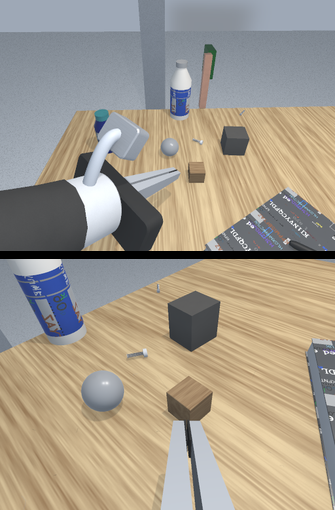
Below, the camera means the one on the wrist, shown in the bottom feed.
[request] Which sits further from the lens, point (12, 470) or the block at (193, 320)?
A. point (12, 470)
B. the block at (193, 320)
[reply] B
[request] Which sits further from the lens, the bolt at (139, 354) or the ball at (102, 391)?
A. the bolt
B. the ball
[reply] A
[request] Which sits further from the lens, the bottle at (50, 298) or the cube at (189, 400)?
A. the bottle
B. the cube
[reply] A
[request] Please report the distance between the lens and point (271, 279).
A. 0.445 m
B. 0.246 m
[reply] A
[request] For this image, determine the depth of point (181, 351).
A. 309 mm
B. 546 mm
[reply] A
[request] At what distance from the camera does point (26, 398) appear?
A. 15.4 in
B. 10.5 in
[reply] B
